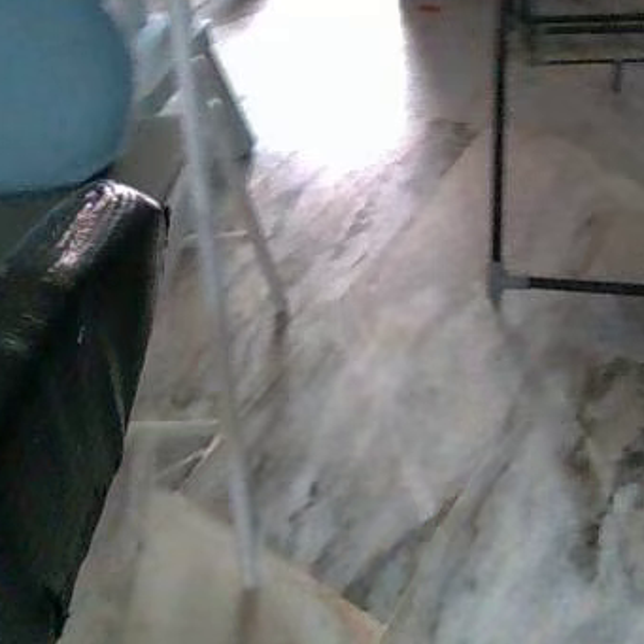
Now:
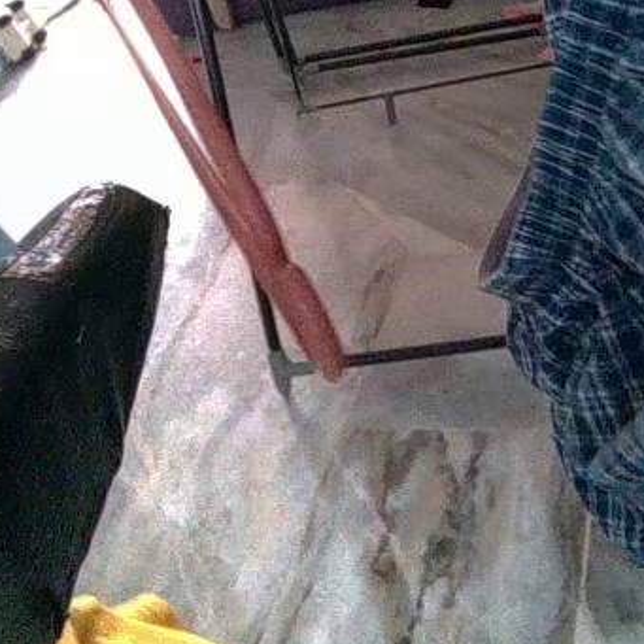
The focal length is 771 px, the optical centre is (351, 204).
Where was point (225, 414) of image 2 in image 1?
[437, 310]
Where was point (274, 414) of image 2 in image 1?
[484, 319]
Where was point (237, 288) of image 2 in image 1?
[452, 209]
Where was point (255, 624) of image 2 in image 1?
[456, 482]
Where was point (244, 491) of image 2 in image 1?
[451, 376]
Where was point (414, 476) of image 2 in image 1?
[614, 395]
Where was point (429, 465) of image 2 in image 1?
[629, 389]
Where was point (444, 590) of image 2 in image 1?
[636, 493]
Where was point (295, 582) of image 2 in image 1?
[494, 457]
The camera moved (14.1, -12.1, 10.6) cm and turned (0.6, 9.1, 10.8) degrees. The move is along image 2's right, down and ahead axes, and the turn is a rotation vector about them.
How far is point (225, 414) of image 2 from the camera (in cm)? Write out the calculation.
Same point in image 1: (437, 310)
Lens distortion: small
Corrected for the turn = (437, 310) rotated by (-0.6, -9.1, -10.8) degrees = (334, 311)
Parallax in x = 334 - 225 = 109 px
Pixels from centre = 334 - 351 = -17 px
Depth = (focal length · move right - pixels from centre · move ahead) / parallax = (771 · 14.1 - (-17) · 10.6) / 109 = (10871.1 - (-180.2)) / 109 = 11051.3 / 109 = 101.4 cm
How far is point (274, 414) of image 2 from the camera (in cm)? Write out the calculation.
Same point in image 1: (484, 319)
Lens distortion: small
Corrected for the turn = (484, 319) rotated by (-0.6, -9.1, -10.8) degrees = (381, 310)
Parallax in x = 381 - 274 = 107 px
Pixels from centre = 381 - 351 = 30 px
Depth = (focal length · move right - pixels from centre · move ahead) / parallax = (771 · 14.1 - 30 · 10.6) / 107 = (10871.1 - 318) / 107 = 10553.1 / 107 = 98.6 cm
